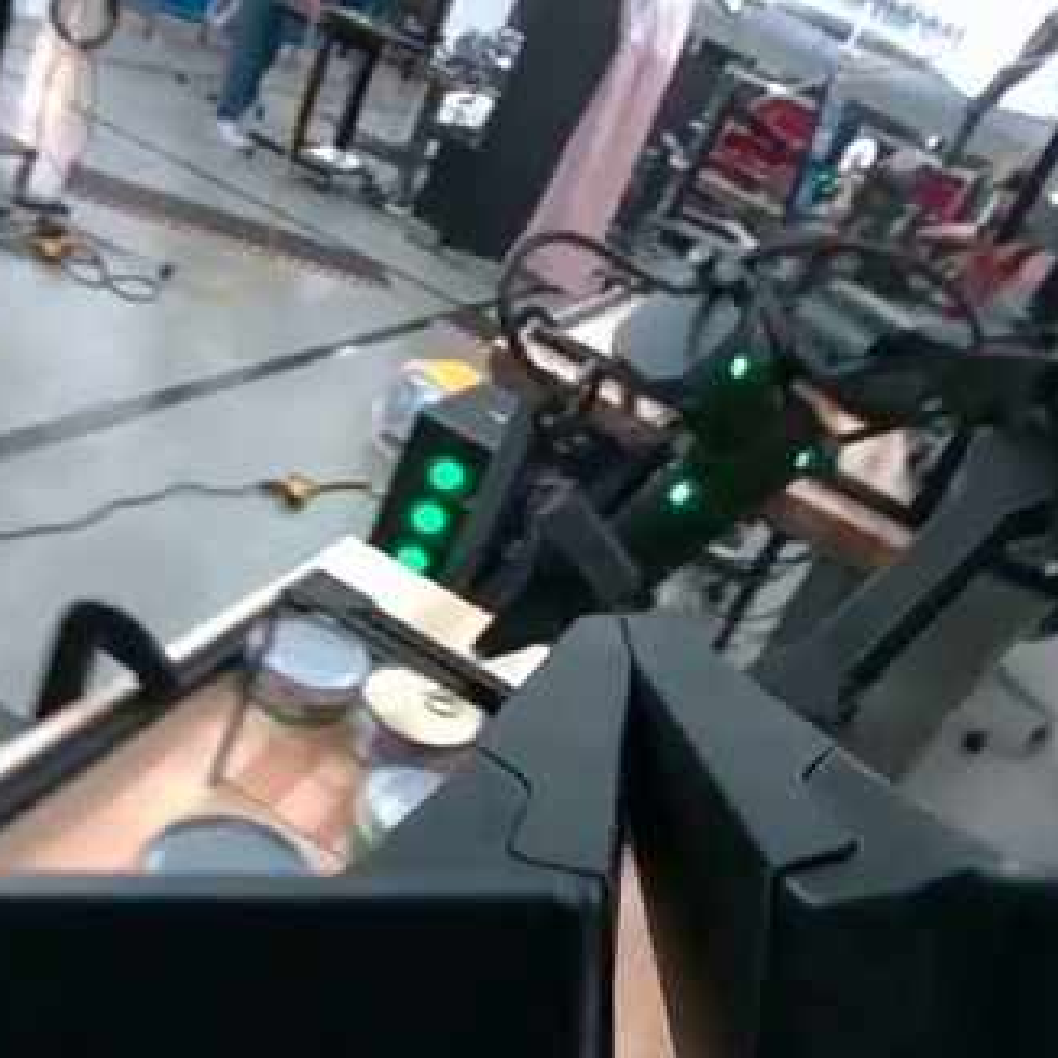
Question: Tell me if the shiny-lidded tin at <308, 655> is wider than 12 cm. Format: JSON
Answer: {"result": false}

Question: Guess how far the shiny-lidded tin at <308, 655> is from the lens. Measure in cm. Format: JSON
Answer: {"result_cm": 74.1}

